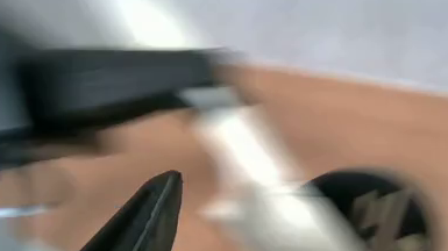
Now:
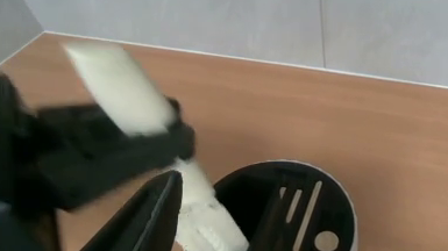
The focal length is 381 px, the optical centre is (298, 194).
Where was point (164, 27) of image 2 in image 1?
[243, 39]
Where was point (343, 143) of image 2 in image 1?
[412, 154]
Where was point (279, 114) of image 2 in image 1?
[349, 124]
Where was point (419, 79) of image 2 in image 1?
out of view
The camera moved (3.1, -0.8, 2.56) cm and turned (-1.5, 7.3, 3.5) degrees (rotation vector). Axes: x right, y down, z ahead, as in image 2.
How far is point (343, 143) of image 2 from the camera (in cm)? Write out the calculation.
In image 1: (412, 154)
Lens distortion: small
Without the rotation = (412, 154) rotated by (1.5, -7.3, -3.5) degrees = (358, 140)
Disparity in x = 358 - 343 = 15 px
Pixels from centre = 358 - 298 = 60 px
Depth = (focal length * move right - pixels from centre * move ahead) / disparity = (381 * 3.1 - 60 * 2.56) / 15 = (1181.1 - 153.6) / 15 = 1027.5 / 15 = 68.5 cm
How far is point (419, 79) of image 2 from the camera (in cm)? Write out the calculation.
In image 1: out of view, so can't triangulate
Depth by eye ~ 69.7 cm
